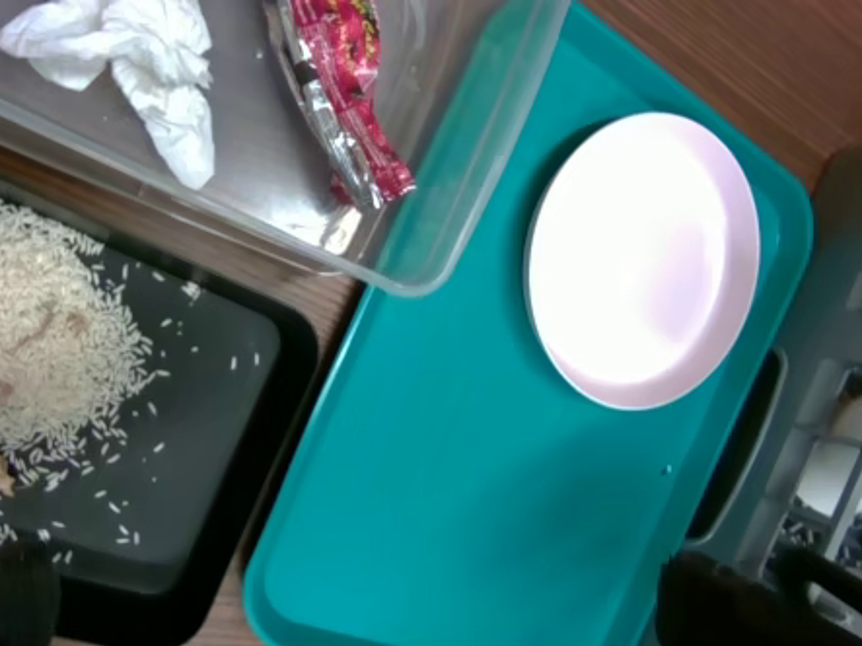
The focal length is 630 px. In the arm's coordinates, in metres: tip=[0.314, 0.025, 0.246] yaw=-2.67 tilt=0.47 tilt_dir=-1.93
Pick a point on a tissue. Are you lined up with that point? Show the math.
Tissue: at (74, 35)
Where the gripper would land: (188, 350)
Offset right in the image ~ -0.046 m
Offset up in the image ~ 0.136 m
Image right, in the arm's axes = (cos(yaw), sin(yaw)) = (cos(-2.67), sin(-2.67)) = (-0.891, -0.454)
Image up, in the arm's axes = (-sin(yaw), cos(yaw)) = (0.454, -0.891)
Move = offset right * image right + offset up * image up = -0.046 * (-0.891, -0.454) + 0.136 * (0.454, -0.891) = (0.103, -0.100) m
Goal = tip + move = (0.314, 0.025) + (0.103, -0.100) = (0.417, -0.075) m
Distance to move = sqrt(0.103**2 + (-0.100)**2) = 0.144 m
Lined up (within 0.02 m)? 0.144 >= 0.02, so no
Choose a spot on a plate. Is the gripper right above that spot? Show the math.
Plate: at (645, 226)
Where the gripper would land: (188, 350)
Offset right in the image ~ 0.290 m
Offset up in the image ~ 0.072 m
Image right, in the arm's axes = (cos(yaw), sin(yaw)) = (cos(-2.67), sin(-2.67)) = (-0.891, -0.454)
Image up, in the arm's axes = (-sin(yaw), cos(yaw)) = (0.454, -0.891)
Move = offset right * image right + offset up * image up = 0.290 * (-0.891, -0.454) + 0.072 * (0.454, -0.891) = (-0.226, -0.196) m
Goal = tip + move = (0.314, 0.025) + (-0.226, -0.196) = (0.088, -0.171) m
Distance to move = sqrt((-0.226)**2 + (-0.196)**2) = 0.299 m
Lined up (within 0.02 m)? 0.299 >= 0.02, so no
